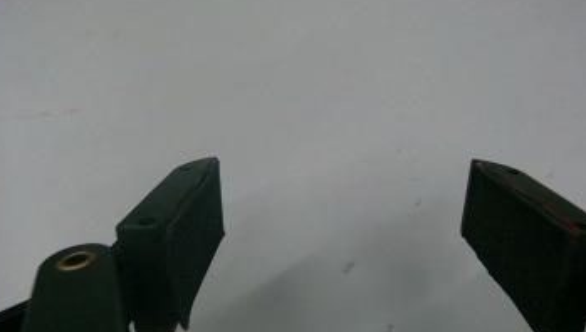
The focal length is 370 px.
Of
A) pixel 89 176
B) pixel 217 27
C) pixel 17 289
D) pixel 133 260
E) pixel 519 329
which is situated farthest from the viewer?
pixel 217 27

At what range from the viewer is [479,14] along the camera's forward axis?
0.212 m

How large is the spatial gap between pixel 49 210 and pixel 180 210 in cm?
10.3

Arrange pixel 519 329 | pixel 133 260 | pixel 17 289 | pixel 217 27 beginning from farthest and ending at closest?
pixel 217 27 > pixel 17 289 > pixel 519 329 > pixel 133 260

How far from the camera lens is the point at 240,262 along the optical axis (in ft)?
0.416

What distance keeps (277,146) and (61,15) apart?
0.196 metres

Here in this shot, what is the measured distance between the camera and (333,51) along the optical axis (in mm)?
199

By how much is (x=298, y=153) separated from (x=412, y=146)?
0.048 meters

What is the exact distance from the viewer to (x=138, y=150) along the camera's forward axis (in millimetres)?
164

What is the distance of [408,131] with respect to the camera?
15.8 cm

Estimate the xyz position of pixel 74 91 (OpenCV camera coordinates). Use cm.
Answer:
(-11.4, -3.9, 19.4)

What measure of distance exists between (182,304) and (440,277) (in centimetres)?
8.3

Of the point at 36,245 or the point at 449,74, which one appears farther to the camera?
the point at 449,74

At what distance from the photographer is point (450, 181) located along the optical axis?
14.0cm

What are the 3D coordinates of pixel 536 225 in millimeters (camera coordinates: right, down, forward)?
(50, 12, 72)

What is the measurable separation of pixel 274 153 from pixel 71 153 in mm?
92

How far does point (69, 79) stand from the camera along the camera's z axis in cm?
20.1

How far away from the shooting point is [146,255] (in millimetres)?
68

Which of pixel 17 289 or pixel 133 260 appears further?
pixel 17 289

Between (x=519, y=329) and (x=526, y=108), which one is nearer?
(x=519, y=329)

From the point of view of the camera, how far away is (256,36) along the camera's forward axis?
215mm

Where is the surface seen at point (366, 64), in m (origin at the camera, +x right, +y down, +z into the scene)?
(0.039, -0.053, 0.190)

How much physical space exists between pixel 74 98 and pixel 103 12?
88 mm
